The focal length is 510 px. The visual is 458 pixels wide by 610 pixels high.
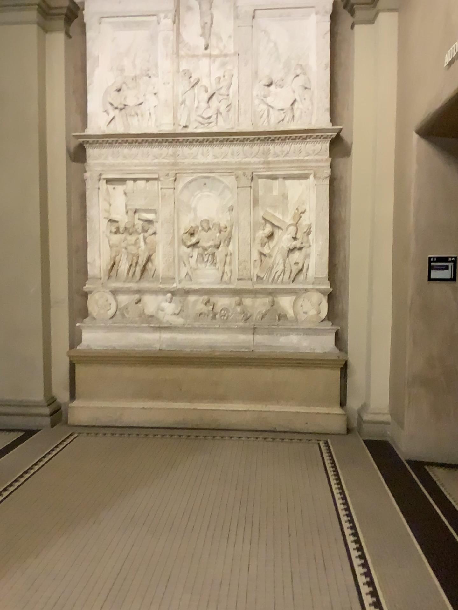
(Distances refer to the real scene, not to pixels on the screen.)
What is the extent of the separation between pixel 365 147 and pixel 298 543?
145 inches

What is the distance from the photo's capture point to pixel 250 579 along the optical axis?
2.57m

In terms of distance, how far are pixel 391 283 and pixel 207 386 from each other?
1990 mm

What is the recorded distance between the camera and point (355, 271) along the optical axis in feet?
16.4

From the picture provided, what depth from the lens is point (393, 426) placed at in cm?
468

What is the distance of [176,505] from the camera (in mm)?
3371

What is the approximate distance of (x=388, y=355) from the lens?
474 centimetres

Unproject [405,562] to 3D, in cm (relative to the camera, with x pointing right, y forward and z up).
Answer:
(94, 272, -139)

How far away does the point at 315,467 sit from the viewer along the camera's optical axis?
13.2 ft

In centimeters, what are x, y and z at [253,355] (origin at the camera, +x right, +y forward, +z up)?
(22, 495, -51)

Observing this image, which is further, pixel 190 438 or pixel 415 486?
pixel 190 438

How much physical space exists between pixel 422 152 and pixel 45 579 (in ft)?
12.9

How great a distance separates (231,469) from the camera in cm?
400

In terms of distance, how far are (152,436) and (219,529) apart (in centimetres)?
181

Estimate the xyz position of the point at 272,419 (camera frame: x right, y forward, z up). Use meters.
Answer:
(0.40, 4.89, -1.12)

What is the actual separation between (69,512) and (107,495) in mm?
307

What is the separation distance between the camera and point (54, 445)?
4445mm

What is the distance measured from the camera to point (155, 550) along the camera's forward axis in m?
2.83

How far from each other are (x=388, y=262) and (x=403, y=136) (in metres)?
1.11
